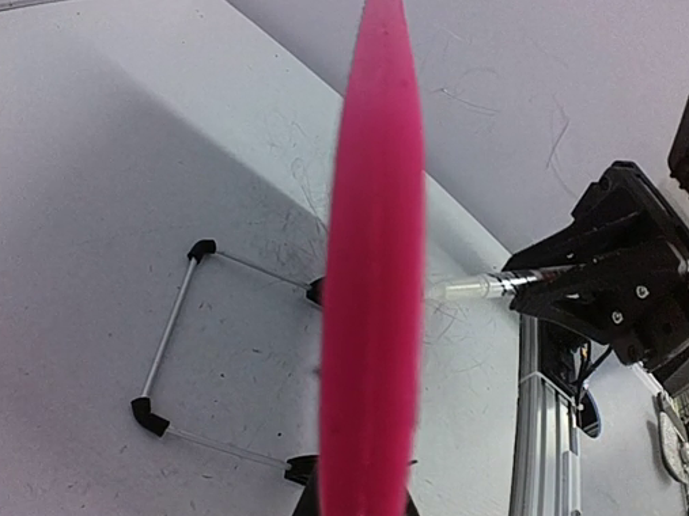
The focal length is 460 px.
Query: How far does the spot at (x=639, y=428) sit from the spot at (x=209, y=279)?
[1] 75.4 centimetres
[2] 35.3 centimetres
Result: 1
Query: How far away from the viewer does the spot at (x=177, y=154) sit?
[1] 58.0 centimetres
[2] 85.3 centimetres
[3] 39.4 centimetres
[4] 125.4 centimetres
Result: 3
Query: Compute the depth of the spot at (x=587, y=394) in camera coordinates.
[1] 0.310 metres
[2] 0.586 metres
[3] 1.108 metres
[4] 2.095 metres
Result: 2
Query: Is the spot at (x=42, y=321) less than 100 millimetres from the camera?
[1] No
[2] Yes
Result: 1
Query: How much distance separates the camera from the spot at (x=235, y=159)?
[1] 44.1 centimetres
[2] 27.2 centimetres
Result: 1
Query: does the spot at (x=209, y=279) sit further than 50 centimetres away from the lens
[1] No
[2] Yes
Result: 1
